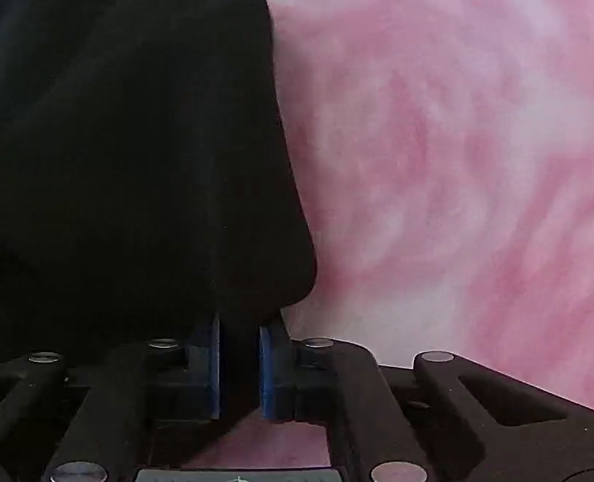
depth to the surface at (x=166, y=199): 16cm.
the surface at (x=298, y=361) distance from lens: 10cm.
the surface at (x=562, y=335) depth (from camera): 15cm.
